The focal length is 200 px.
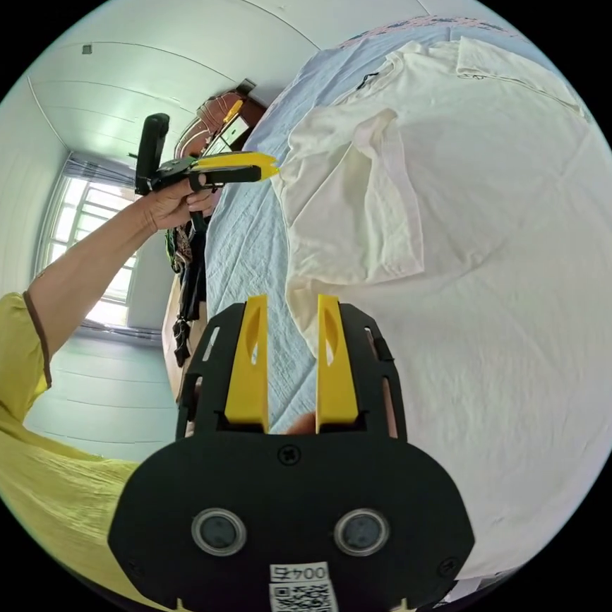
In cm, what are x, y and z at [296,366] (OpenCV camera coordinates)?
(-1.0, 7.1, 22.8)

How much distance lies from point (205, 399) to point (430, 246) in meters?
0.185

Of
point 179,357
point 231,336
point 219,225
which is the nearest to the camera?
point 231,336

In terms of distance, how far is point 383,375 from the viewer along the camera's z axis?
0.075 metres

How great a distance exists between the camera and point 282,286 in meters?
0.277

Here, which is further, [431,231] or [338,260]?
[338,260]

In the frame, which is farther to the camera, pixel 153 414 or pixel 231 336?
pixel 153 414

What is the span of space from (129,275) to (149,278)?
1.158ft

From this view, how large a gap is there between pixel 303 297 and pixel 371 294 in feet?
0.255

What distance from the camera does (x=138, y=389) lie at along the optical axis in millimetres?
1868

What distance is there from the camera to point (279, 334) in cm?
26.0

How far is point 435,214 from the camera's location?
5.68 inches

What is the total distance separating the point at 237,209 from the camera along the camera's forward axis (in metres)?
0.458

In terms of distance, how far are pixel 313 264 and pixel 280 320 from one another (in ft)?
0.294

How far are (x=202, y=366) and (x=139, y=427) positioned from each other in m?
2.609

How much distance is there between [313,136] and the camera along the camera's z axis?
0.934 ft

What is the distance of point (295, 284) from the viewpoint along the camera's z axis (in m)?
0.227

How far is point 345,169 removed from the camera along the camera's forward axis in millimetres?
225

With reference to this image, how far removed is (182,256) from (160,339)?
7.455 feet

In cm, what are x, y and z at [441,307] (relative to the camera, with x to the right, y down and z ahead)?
(10.5, 0.1, 13.4)

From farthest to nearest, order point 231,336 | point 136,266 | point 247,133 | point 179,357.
1. point 136,266
2. point 179,357
3. point 247,133
4. point 231,336

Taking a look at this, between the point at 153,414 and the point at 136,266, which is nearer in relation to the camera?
the point at 153,414

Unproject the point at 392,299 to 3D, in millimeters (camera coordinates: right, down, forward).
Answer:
(74, -6, 163)
